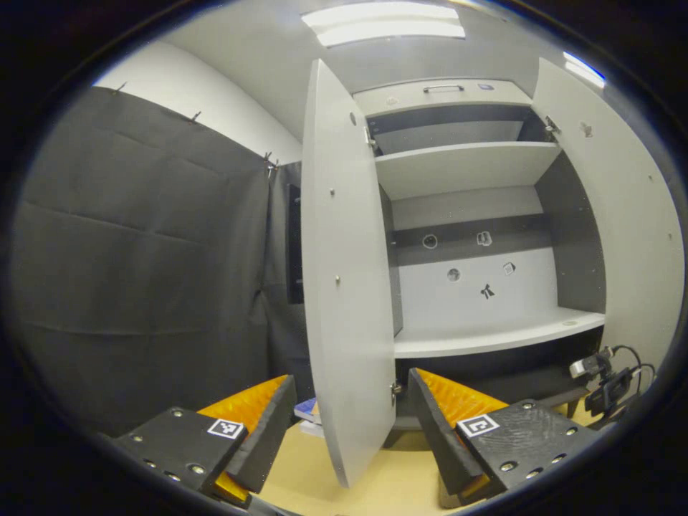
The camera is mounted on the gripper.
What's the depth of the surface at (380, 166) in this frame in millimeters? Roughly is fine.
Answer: 505
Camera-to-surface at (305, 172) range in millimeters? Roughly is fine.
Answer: 204
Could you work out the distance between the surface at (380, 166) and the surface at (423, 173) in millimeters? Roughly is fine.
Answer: 120
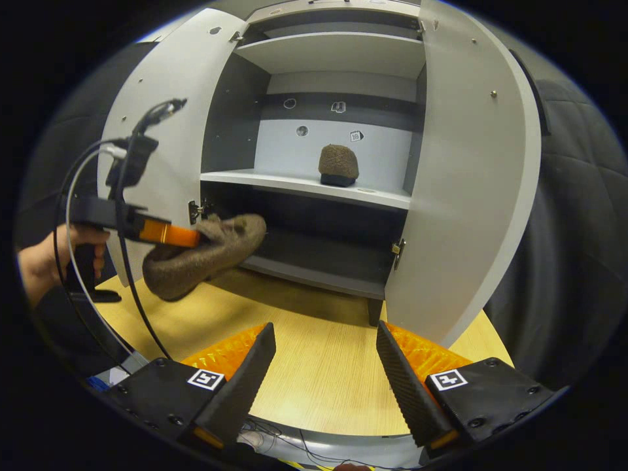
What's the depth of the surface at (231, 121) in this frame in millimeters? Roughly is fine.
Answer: 467
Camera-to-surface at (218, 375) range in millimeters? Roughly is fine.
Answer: 68
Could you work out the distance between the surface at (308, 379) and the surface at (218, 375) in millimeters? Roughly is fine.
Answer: 317
